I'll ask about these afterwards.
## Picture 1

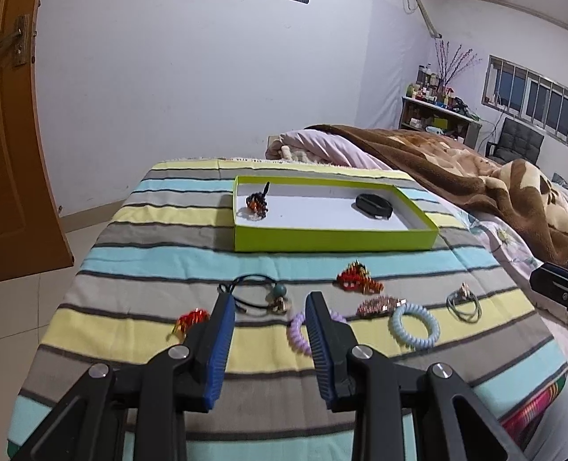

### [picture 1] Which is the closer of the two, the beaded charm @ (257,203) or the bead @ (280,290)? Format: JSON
{"answer": "bead"}

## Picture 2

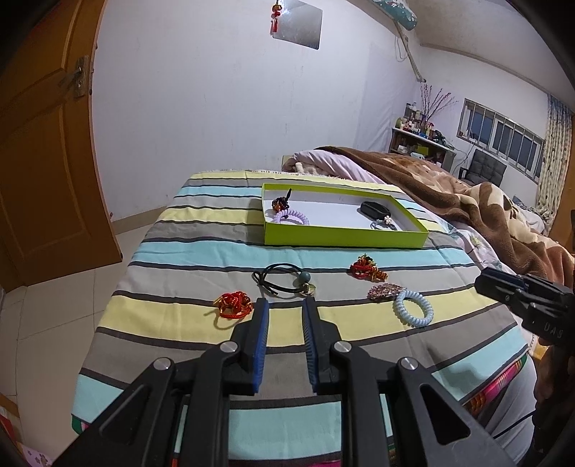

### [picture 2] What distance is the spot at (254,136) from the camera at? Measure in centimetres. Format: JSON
{"answer_cm": 131.8}

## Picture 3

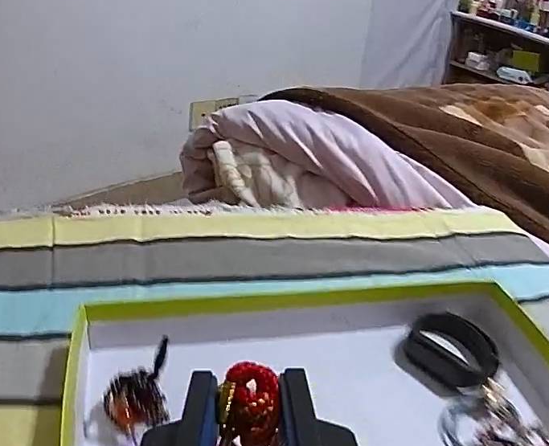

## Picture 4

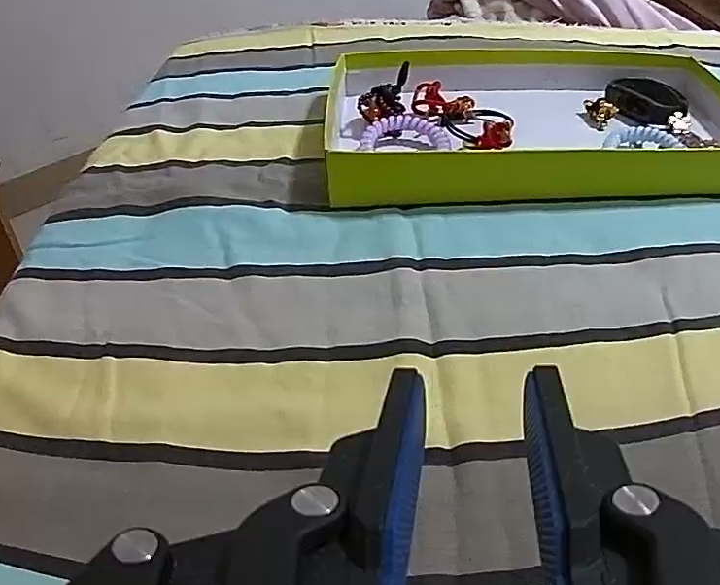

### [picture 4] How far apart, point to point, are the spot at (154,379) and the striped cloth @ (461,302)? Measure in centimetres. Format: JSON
{"answer_cm": 13.7}

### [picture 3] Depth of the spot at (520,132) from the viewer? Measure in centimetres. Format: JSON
{"answer_cm": 91.1}

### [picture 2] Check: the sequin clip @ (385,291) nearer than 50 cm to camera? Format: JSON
{"answer": true}

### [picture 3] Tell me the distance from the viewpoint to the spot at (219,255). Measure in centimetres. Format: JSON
{"answer_cm": 37.1}

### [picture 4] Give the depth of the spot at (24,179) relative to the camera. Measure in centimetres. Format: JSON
{"answer_cm": 124.8}

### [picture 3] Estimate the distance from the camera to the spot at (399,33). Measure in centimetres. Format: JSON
{"answer_cm": 199.0}

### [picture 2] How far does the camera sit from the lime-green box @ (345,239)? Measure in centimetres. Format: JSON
{"answer_cm": 30.5}

